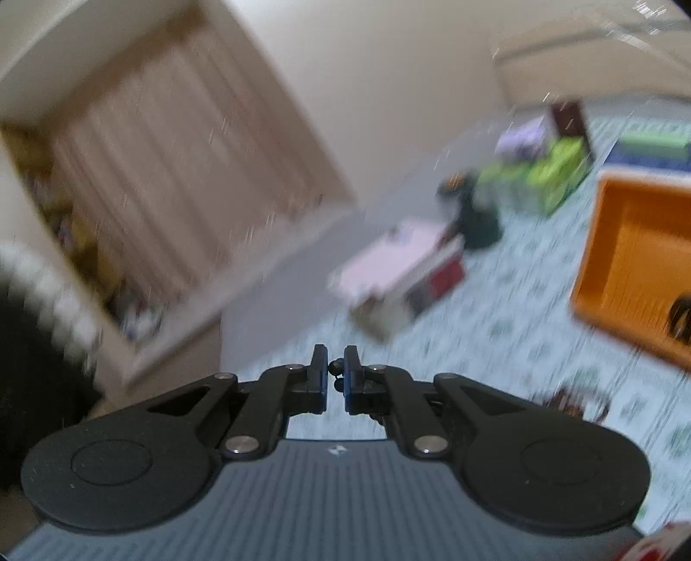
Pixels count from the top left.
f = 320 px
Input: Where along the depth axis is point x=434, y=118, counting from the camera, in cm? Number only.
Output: 142
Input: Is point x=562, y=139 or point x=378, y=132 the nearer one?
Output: point x=562, y=139
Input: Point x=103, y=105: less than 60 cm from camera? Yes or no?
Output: no
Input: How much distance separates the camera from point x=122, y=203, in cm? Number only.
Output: 172
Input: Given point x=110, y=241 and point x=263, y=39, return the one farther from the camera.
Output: point x=110, y=241
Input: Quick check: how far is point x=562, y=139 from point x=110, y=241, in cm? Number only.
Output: 238
